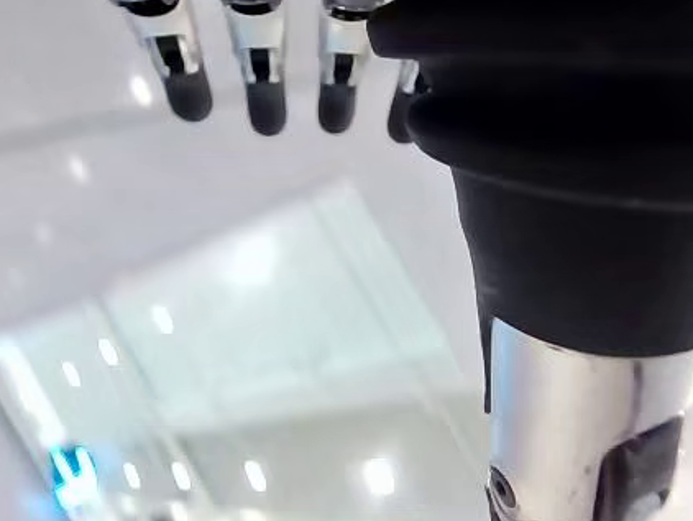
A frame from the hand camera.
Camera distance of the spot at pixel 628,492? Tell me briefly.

15.2 centimetres or so.

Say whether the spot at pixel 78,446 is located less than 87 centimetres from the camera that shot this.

yes

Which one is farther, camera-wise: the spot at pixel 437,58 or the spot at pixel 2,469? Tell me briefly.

The spot at pixel 2,469 is more distant.

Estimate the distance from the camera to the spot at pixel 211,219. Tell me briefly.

About 65.6 centimetres.

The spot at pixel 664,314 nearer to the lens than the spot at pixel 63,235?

yes

